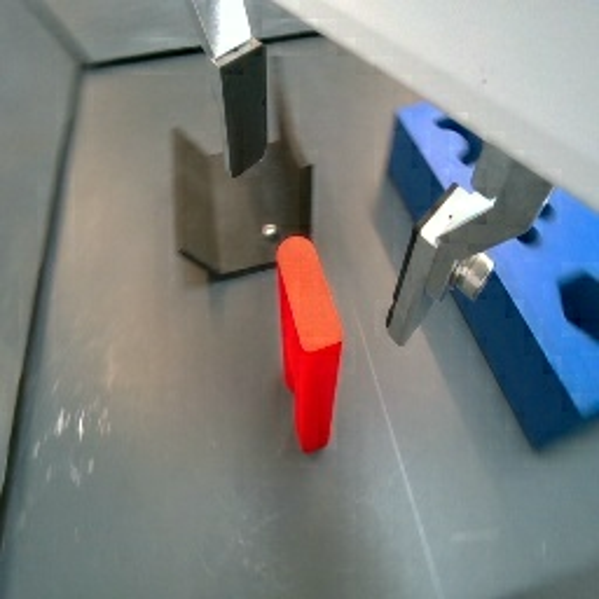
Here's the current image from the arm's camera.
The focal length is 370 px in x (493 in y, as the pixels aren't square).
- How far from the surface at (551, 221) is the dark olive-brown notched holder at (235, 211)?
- 0.252 meters
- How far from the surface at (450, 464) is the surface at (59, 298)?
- 0.315 meters
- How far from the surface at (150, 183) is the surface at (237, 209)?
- 0.098 meters
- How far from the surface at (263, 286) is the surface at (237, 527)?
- 0.140 meters
